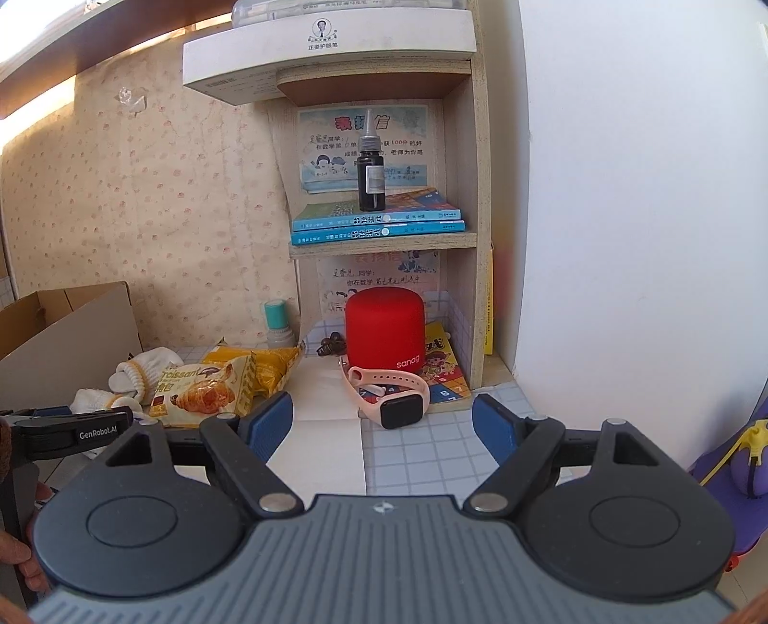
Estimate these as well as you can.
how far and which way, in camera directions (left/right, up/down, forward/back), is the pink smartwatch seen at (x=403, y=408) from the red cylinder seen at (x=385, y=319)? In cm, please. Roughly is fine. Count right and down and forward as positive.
2, 7, -3
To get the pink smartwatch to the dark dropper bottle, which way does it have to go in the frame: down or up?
up
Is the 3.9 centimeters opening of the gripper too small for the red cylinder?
Yes
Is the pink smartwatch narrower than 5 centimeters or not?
No
